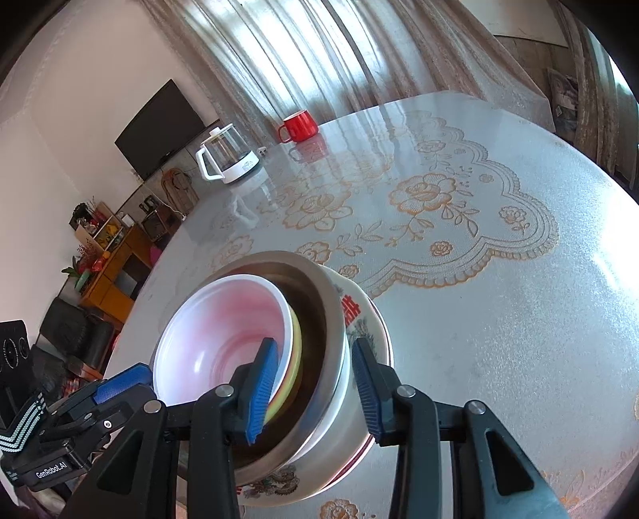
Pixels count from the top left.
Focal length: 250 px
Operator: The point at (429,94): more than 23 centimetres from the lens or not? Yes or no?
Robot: yes
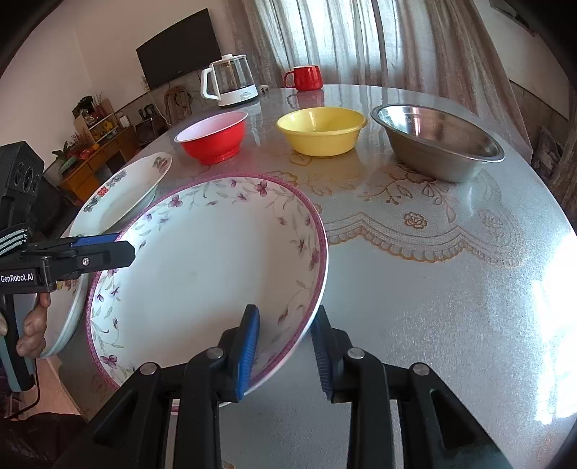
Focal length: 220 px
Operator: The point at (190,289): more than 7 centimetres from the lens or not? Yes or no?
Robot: yes
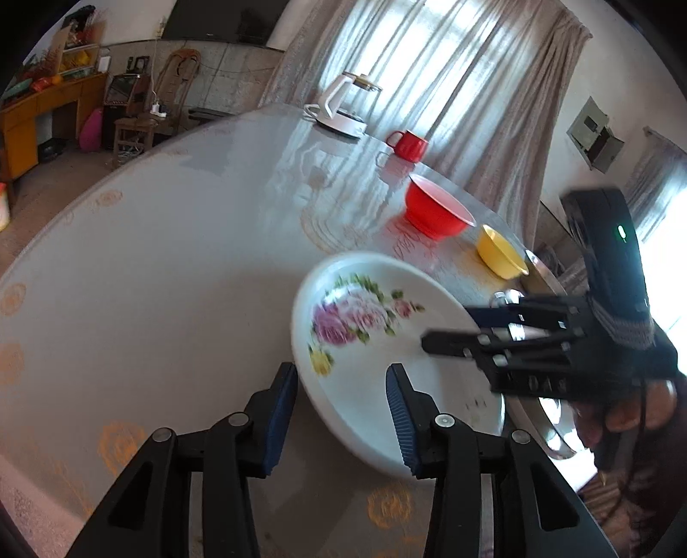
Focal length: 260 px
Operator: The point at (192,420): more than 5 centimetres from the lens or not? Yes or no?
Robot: yes
